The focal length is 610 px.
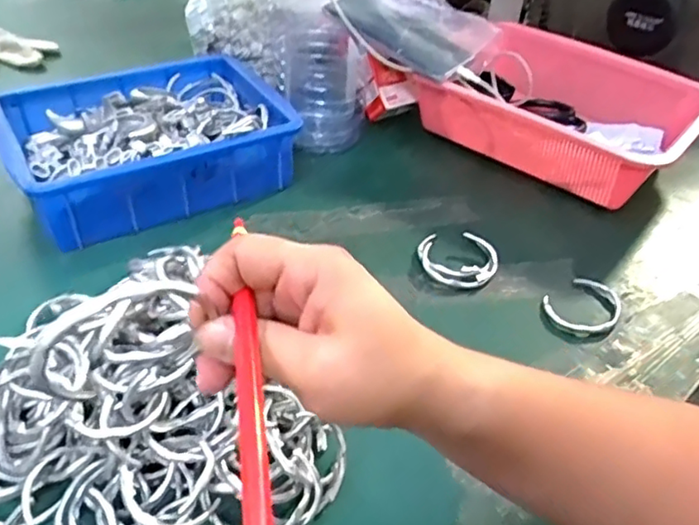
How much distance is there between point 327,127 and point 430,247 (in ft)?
0.710

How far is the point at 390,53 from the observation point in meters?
0.629

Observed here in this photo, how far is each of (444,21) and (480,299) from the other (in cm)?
35.8

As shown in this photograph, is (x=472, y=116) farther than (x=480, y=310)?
Yes

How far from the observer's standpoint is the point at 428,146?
695 mm

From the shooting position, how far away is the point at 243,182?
574 mm

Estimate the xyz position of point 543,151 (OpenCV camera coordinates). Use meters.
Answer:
(0.192, -0.109, 0.599)

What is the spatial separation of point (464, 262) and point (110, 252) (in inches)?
11.86

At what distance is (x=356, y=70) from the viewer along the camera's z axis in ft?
2.173

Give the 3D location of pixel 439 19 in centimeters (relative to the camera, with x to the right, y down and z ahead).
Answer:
(10.3, -27.6, 69.6)

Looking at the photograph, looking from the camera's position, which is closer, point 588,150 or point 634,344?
point 634,344

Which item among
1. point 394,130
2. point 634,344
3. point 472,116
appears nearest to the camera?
point 634,344

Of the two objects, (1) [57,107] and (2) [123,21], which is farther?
(2) [123,21]

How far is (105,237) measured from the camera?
53.2cm

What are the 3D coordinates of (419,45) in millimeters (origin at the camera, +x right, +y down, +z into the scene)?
(73, -223, 630)

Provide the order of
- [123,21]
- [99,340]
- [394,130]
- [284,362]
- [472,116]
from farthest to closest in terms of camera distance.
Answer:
[123,21] > [394,130] > [472,116] > [99,340] > [284,362]

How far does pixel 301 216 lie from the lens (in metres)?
0.576

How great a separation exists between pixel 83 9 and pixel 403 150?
587 millimetres

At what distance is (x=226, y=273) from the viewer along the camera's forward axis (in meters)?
0.251

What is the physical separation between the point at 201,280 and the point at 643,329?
1.249ft

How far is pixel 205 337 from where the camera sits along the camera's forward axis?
25.2cm

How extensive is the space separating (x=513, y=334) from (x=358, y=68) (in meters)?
0.344

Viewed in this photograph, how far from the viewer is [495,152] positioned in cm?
64.2
